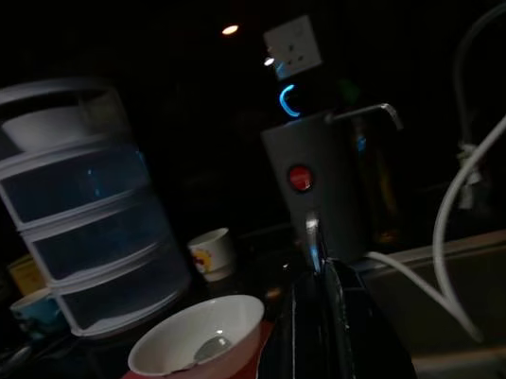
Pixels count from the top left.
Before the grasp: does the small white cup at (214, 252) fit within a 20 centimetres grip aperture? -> Yes.
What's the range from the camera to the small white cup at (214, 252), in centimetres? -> Roughly 72.9 centimetres.
